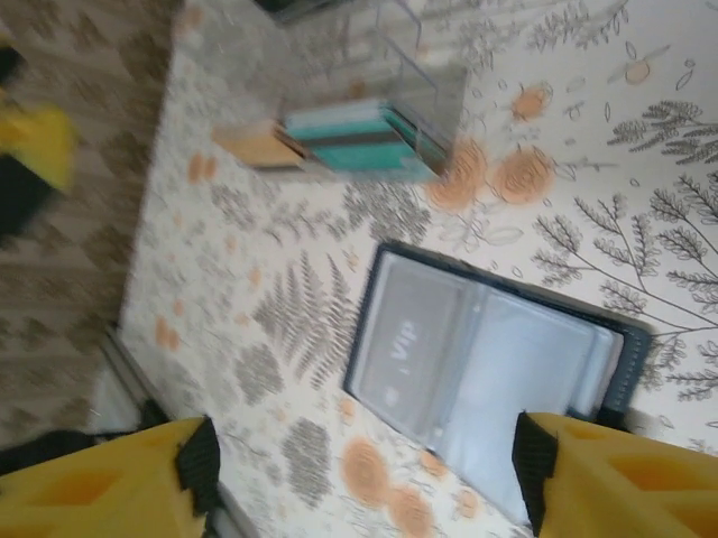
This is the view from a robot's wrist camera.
### So which is further, the orange-tan card near <252, 144> or the grey card near <413, 356>?
The orange-tan card

### Is the point at <665, 221> set back farther from the camera than the point at <553, 200>? (Y/N)
N

### Of the point at <53, 20> and the point at <599, 302>, which sits deeper in the scene?
The point at <53, 20>

